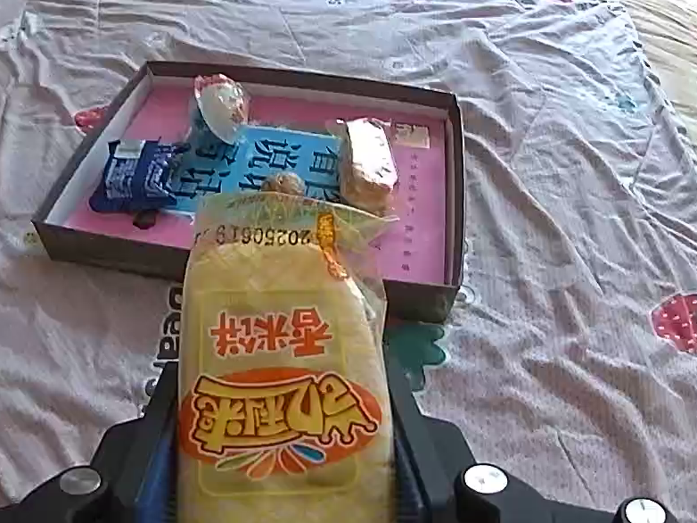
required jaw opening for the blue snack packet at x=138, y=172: 57 mm
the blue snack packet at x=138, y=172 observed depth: 418 mm
